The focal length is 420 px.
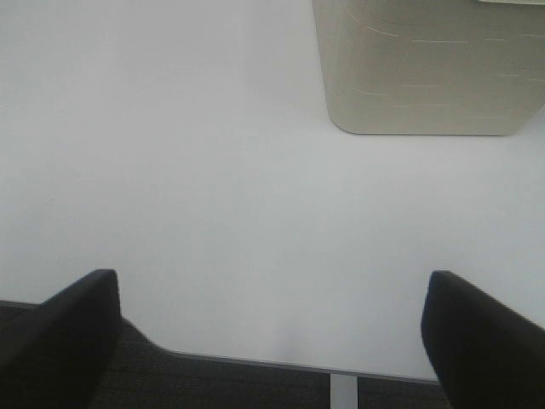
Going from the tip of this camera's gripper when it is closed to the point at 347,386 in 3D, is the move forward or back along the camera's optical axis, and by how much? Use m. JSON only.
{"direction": "forward", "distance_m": 0.194}

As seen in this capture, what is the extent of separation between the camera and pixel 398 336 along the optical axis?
327 mm

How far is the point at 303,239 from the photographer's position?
0.369 m

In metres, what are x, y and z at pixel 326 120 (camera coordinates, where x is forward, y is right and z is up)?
(0.445, 0.056, 0.072)

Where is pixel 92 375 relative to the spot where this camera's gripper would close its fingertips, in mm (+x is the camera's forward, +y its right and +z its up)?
(-17, -44, -13)

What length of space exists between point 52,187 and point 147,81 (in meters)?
0.150

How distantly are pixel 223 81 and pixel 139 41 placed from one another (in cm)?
11.5

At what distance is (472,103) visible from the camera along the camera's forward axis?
0.381 metres

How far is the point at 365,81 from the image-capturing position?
0.358 metres

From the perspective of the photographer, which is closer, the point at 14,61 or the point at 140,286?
the point at 140,286

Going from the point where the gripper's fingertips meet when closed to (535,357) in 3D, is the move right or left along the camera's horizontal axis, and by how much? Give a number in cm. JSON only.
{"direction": "right", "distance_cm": 4.7}

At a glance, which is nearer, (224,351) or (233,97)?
(224,351)

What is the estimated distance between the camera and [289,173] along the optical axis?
0.408 metres

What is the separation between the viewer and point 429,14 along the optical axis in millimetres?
281

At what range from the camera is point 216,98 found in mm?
457

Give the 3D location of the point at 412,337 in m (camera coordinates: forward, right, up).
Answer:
(0.328, 0.107, -0.113)

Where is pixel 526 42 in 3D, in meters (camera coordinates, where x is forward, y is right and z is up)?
(0.307, 0.181, 0.105)

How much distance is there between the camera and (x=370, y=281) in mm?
350

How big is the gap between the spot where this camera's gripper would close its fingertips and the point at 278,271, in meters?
0.236

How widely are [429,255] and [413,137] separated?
0.129m

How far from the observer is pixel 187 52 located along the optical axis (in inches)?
19.26

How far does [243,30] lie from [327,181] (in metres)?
0.236

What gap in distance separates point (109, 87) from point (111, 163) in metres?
0.096

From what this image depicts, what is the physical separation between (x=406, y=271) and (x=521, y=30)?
0.645ft
